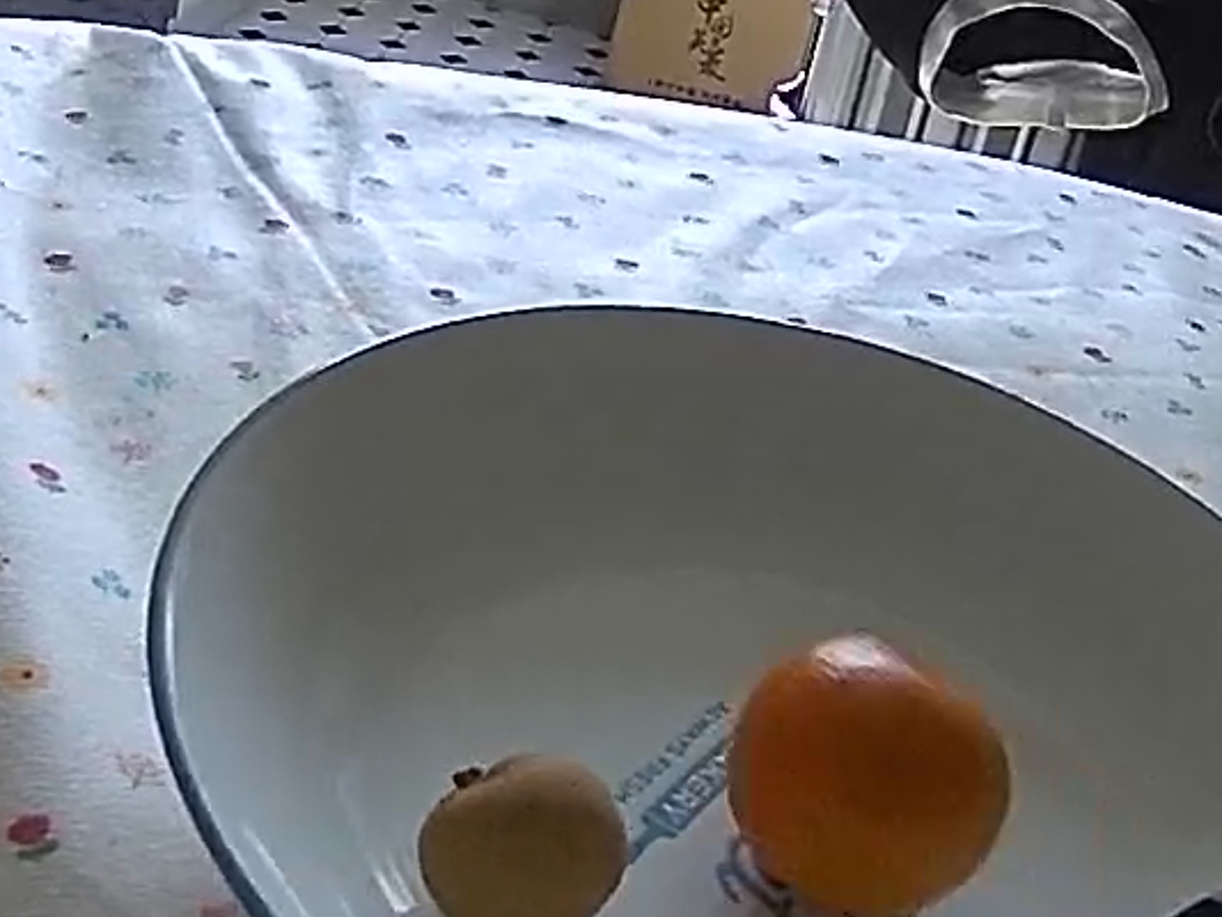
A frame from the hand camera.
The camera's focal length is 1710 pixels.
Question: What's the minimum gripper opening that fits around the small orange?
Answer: approximately 4.3 centimetres

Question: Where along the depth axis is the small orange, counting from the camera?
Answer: approximately 23.7 centimetres

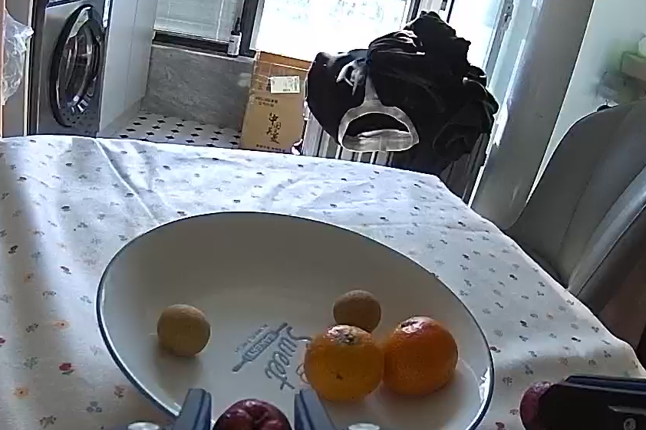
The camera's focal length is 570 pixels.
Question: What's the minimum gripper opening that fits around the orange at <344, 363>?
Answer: approximately 4.0 centimetres

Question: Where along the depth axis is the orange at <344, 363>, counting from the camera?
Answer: approximately 27.5 centimetres

